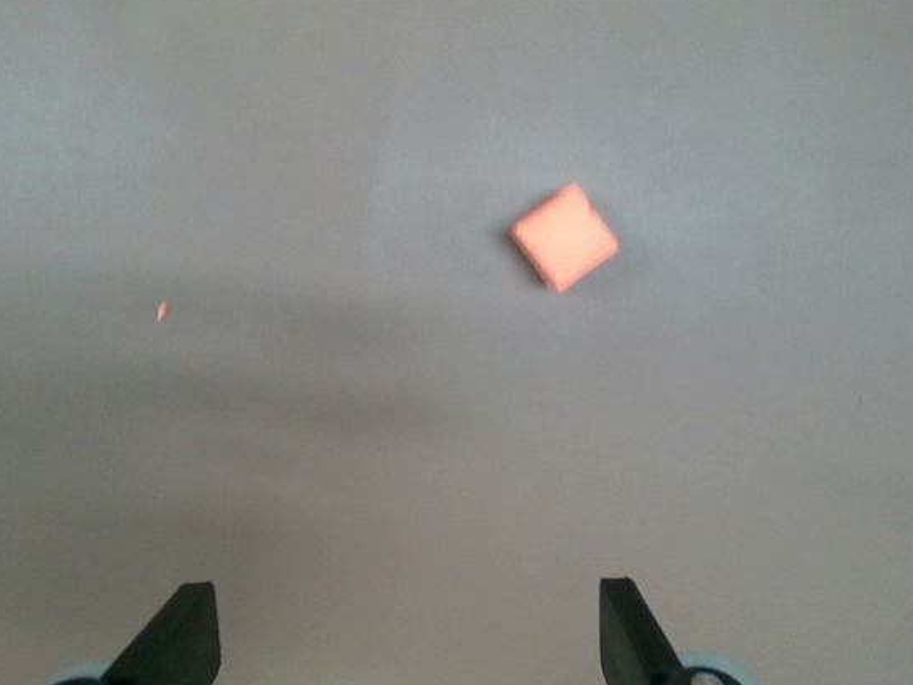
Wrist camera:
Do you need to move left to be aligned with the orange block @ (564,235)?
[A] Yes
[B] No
[B]
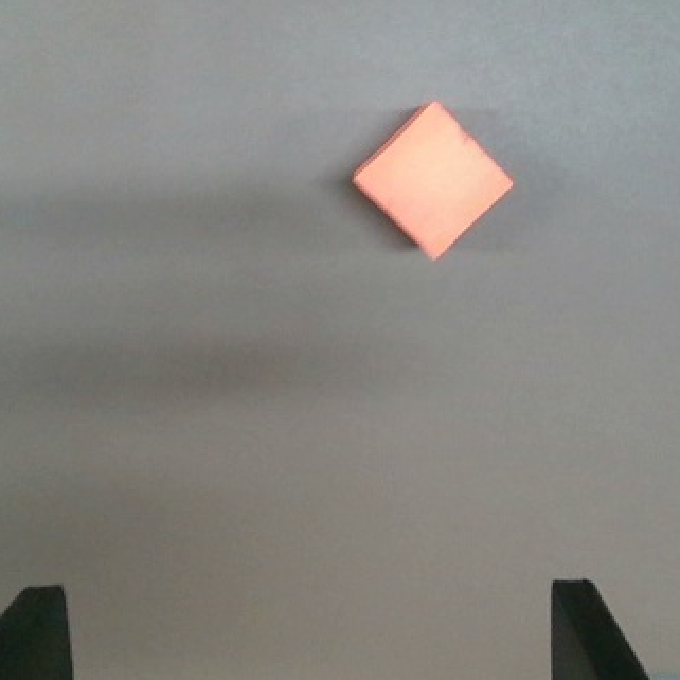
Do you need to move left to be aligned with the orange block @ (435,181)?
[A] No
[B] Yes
[A]
